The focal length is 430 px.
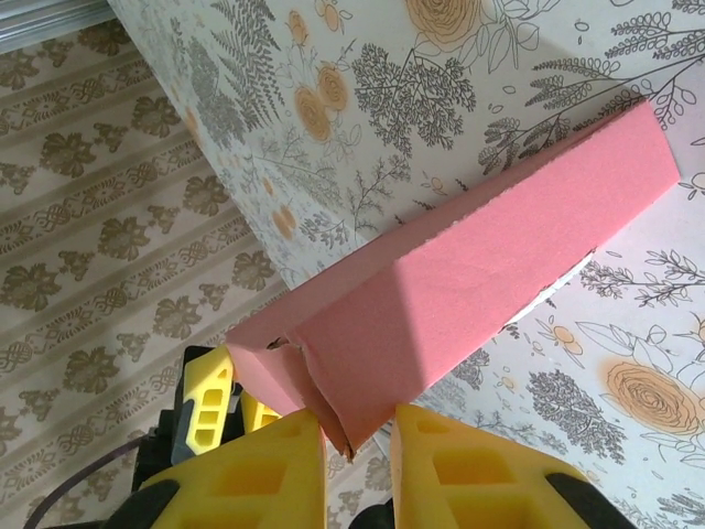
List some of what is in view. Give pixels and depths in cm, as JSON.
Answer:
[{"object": "paper box", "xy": [496, 266], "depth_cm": 10.7}]

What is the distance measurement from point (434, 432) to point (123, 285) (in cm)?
65.9

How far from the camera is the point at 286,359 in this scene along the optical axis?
0.276 ft

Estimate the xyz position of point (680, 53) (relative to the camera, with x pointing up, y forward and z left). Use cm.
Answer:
(5.7, 11.5, -8.8)

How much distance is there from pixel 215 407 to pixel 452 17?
232mm

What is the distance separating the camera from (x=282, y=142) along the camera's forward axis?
365mm

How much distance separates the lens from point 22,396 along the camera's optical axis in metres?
0.574

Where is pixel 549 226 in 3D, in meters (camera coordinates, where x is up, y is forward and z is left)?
(0.010, 0.114, -0.051)

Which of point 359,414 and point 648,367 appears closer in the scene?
point 359,414

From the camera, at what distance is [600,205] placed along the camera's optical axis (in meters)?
0.121

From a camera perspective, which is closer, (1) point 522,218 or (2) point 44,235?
(1) point 522,218

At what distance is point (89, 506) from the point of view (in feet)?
1.917

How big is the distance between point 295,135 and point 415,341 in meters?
0.273

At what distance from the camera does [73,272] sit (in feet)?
1.994

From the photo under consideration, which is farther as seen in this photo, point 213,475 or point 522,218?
point 522,218

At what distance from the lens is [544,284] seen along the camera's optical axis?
115mm

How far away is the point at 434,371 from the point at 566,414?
19.4 centimetres

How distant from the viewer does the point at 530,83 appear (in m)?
0.154
